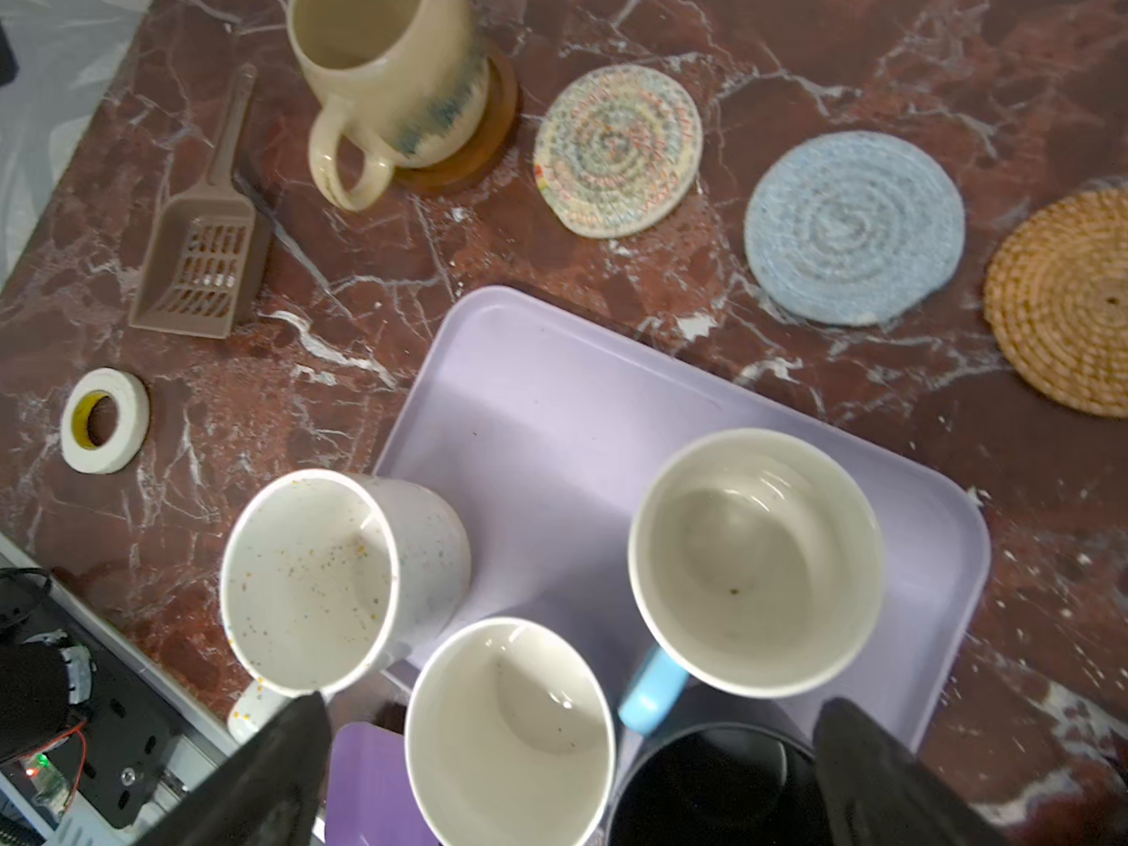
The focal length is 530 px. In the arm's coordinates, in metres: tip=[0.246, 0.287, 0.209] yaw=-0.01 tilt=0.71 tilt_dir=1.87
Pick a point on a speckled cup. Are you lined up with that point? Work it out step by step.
Speckled cup: pixel (348, 551)
Going straight down, the gripper lands at: (651, 595)
Gap right in the picture: about -0.177 m
Gap up in the picture: about 0.022 m
Picture right, in the arm's axes = (cos(yaw), sin(yaw)) = (cos(-0.01), sin(-0.01)) = (1.000, -0.010)
Picture up, in the arm's axes = (-sin(yaw), cos(yaw)) = (0.010, 1.000)
Move = gap right * picture right + gap up * picture up = -0.177 * (1.000, -0.010) + 0.022 * (0.010, 1.000) = (-0.177, 0.024) m
New position = tip + move = (0.246, 0.287) + (-0.177, 0.024) = (0.069, 0.311) m
Distance to move = sqrt((-0.177)^2 + 0.024^2) = 0.179 m
Lined up (within 0.02 m)? 0.179 >= 0.02, so no
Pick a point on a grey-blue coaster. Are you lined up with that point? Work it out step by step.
Grey-blue coaster: pixel (853, 230)
Going straight down, the gripper lands at: (651, 595)
Gap right in the picture: about 0.116 m
Gap up in the picture: about 0.182 m
Picture right, in the arm's axes = (cos(yaw), sin(yaw)) = (cos(-0.01), sin(-0.01)) = (1.000, -0.010)
Picture up, in the arm's axes = (-sin(yaw), cos(yaw)) = (0.010, 1.000)
Move = gap right * picture right + gap up * picture up = 0.116 * (1.000, -0.010) + 0.182 * (0.010, 1.000) = (0.118, 0.181) m
New position = tip + move = (0.246, 0.287) + (0.118, 0.181) = (0.364, 0.468) m
Distance to move = sqrt(0.118^2 + 0.181^2) = 0.216 m
Lined up (within 0.02 m)? 0.216 >= 0.02, so no
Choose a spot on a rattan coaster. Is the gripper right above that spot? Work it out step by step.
Rattan coaster: pixel (1121, 291)
Going straight down, the gripper lands at: (651, 595)
Gap right in the picture: about 0.230 m
Gap up in the picture: about 0.137 m
Picture right, in the arm's axes = (cos(yaw), sin(yaw)) = (cos(-0.01), sin(-0.01)) = (1.000, -0.010)
Picture up, in the arm's axes = (-sin(yaw), cos(yaw)) = (0.010, 1.000)
Move = gap right * picture right + gap up * picture up = 0.230 * (1.000, -0.010) + 0.137 * (0.010, 1.000) = (0.231, 0.135) m
New position = tip + move = (0.246, 0.287) + (0.231, 0.135) = (0.477, 0.422) m
Distance to move = sqrt(0.231^2 + 0.135^2) = 0.268 m
Lined up (within 0.02 m)? 0.268 >= 0.02, so no
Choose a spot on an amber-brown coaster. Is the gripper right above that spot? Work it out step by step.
Amber-brown coaster: pixel (467, 165)
Going straight down, the gripper lands at: (651, 595)
Gap right in the picture: about -0.109 m
Gap up in the picture: about 0.253 m
Picture right, in the arm's axes = (cos(yaw), sin(yaw)) = (cos(-0.01), sin(-0.01)) = (1.000, -0.010)
Picture up, in the arm's axes = (-sin(yaw), cos(yaw)) = (0.010, 1.000)
Move = gap right * picture right + gap up * picture up = -0.109 * (1.000, -0.010) + 0.253 * (0.010, 1.000) = (-0.106, 0.254) m
New position = tip + move = (0.246, 0.287) + (-0.106, 0.254) = (0.140, 0.541) m
Distance to move = sqrt((-0.106)^2 + 0.254^2) = 0.275 m
Lined up (within 0.02 m)? 0.275 >= 0.02, so no
